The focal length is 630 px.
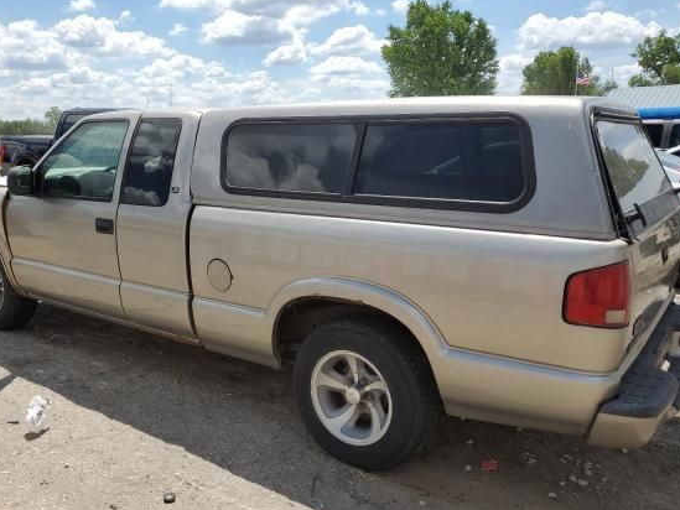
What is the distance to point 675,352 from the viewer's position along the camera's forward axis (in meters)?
3.49

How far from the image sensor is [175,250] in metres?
3.75

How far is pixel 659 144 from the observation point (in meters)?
11.6

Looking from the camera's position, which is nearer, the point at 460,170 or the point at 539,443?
the point at 460,170

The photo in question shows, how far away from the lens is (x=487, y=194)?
2788 millimetres

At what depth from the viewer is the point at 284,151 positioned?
3468mm

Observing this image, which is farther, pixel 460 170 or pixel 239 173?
pixel 239 173

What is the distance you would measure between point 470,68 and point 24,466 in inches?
2809

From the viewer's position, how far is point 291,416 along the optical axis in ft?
12.7

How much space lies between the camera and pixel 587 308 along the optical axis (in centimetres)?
251

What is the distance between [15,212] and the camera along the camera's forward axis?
4747mm

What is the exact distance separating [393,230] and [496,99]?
75cm

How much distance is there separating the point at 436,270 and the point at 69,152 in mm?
3043

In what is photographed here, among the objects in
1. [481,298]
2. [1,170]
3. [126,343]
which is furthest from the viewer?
[1,170]

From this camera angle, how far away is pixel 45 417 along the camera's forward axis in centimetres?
376

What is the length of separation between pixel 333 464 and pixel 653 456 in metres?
1.75

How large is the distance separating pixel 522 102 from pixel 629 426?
1.43 meters

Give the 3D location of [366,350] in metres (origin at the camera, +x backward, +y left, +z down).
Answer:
(-3.06, -0.13, 0.47)

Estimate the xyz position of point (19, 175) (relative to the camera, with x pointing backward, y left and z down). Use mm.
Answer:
(-4511, 2303, -573)

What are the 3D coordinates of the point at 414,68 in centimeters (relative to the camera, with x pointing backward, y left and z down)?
(-6763, -789, -1981)

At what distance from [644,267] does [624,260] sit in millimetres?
374

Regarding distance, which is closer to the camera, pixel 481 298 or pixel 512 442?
pixel 481 298

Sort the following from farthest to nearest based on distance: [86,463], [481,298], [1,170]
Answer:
[1,170]
[86,463]
[481,298]
